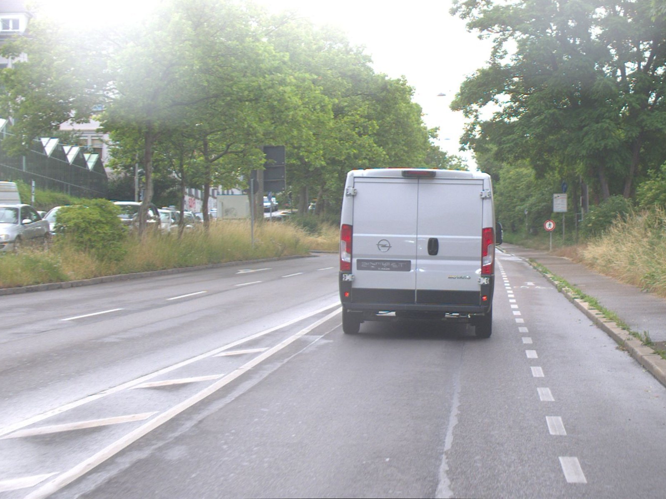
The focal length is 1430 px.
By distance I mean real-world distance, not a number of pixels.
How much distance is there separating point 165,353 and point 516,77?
45.8 metres

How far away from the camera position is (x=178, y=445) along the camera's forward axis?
30.7ft

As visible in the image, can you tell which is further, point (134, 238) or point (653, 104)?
point (653, 104)

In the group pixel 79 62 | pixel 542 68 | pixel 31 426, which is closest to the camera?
pixel 31 426

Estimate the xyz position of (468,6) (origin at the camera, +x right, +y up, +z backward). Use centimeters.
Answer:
(577, 1028, -6047)

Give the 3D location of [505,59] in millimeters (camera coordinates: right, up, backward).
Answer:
(7219, 7889, -59536)

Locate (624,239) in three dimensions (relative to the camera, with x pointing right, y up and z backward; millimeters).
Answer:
(8871, 302, -43345)

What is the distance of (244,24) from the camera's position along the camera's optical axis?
42.0m

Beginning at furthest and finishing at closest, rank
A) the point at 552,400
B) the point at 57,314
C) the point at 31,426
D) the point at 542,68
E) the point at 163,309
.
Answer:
1. the point at 542,68
2. the point at 163,309
3. the point at 57,314
4. the point at 552,400
5. the point at 31,426

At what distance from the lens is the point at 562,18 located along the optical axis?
56.3 meters

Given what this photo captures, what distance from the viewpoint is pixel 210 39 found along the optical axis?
39207 millimetres

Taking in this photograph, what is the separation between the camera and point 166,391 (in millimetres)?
12179

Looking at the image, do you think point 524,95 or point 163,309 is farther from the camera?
point 524,95

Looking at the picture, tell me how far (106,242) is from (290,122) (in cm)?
1533

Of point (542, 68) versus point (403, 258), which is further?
point (542, 68)

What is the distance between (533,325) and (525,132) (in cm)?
4025

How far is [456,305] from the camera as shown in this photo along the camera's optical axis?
17.9 meters

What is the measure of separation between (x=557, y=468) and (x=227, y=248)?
39.6m

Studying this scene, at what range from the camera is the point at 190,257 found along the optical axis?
140 ft

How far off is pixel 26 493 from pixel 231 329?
11.2 metres

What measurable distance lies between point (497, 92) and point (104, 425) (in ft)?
166

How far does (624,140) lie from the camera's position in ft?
184

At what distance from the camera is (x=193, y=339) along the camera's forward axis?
17.4 meters
